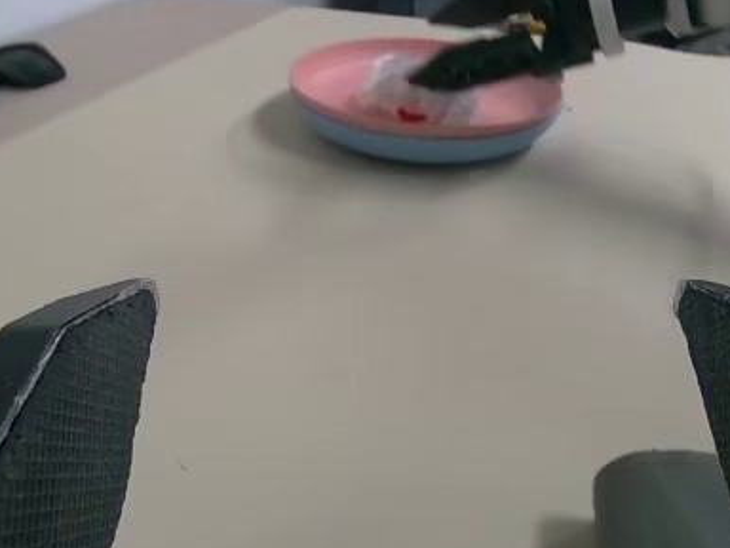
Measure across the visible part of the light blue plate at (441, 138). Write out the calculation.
Physical span ≈ 13.2 cm
Edge pixels: (318, 131), (533, 144)
Span in pixels = sqrt((533 - 318)^2 + (144 - 131)^2) = 215 px
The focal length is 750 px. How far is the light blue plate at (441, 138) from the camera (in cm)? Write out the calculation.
Depth = focal length * physical span / span in pixels = 750 * 13.2 / 215 = 46.0 cm
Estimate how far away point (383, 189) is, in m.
0.435
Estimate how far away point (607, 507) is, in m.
0.215
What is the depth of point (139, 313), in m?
0.095
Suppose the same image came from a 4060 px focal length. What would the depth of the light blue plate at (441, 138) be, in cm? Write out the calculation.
Depth = focal length * physical span / span in pixels = 4060 * 13.2 / 215 = 249.3 cm
